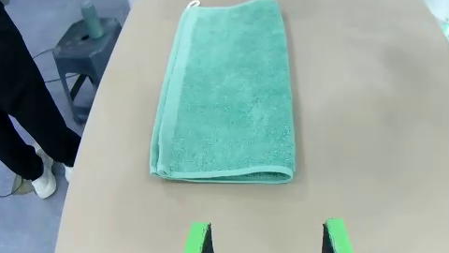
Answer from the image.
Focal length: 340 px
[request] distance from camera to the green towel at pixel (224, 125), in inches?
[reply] 16.3 in
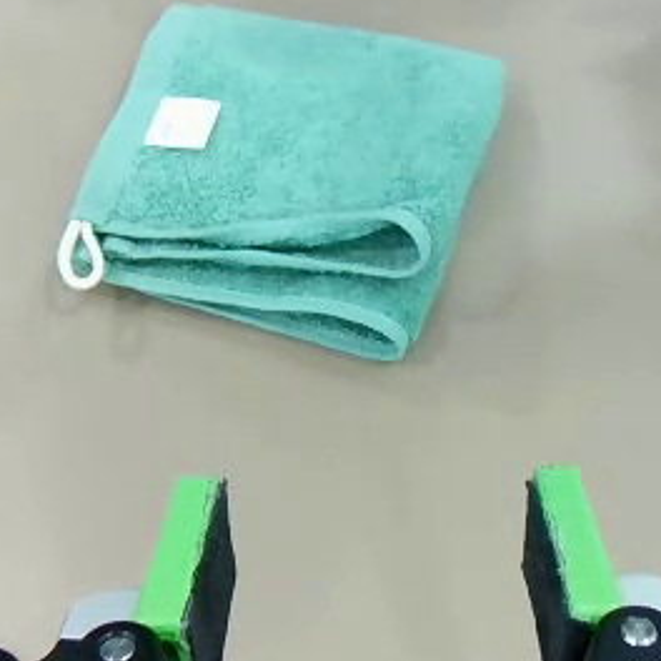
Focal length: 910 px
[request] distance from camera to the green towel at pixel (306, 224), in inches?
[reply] 15.3 in
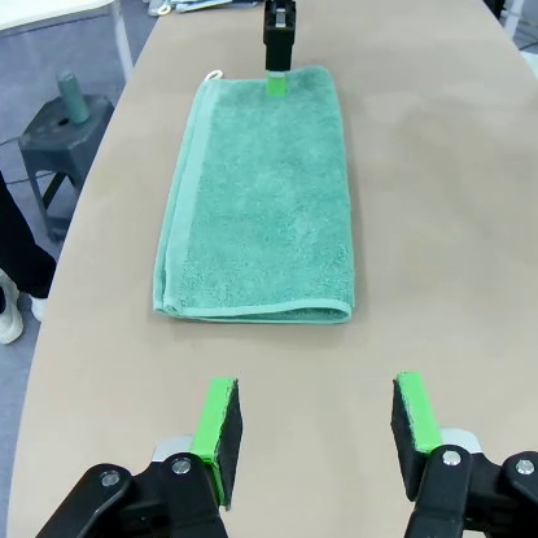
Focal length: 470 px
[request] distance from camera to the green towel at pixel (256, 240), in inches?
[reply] 16.4 in
